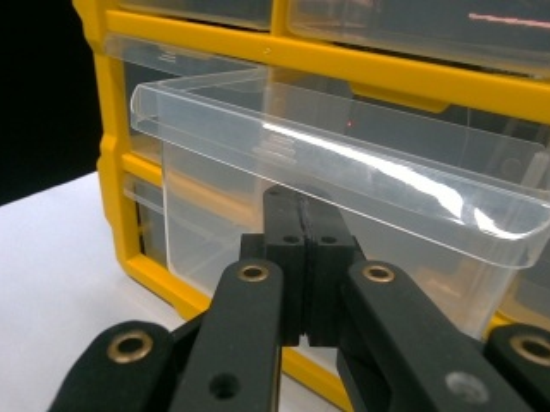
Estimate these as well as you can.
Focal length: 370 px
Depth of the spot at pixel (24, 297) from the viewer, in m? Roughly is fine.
Estimated at 0.30 m.

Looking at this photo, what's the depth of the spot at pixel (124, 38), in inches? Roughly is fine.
Close to 9 in.

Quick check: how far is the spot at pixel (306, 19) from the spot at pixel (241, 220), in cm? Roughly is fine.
Close to 9 cm.

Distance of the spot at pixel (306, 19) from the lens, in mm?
Depth: 166 mm.

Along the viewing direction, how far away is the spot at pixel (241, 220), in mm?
About 155 mm from the camera.

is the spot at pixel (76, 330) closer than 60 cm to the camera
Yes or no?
yes

